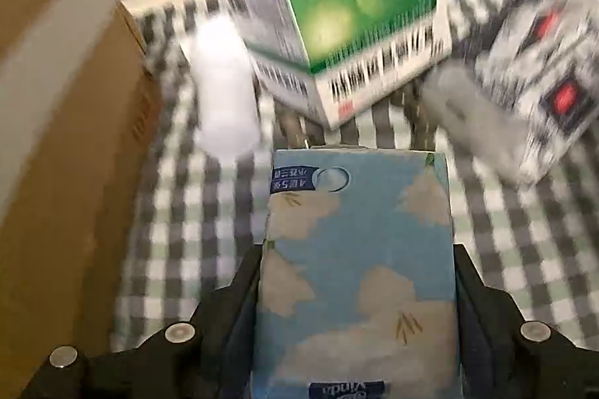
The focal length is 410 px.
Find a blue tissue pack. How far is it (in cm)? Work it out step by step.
Location: (358, 274)
Opposite edges: (259, 284), (455, 284)
Apparent size = 455 - 259 = 196 px
Real size ≈ 4.9 cm
Distance from the camera = focal length · real size / apparent size = 410 · 4.9 / 196 = 10.3 cm
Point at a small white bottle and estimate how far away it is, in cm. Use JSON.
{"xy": [224, 89], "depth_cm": 21.3}
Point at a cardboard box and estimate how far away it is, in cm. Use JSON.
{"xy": [5, 121], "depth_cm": 10.1}
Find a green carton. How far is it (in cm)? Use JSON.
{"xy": [350, 28], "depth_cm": 17.5}
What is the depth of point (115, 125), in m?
0.176
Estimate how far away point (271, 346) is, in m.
0.088
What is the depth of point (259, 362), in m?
0.086
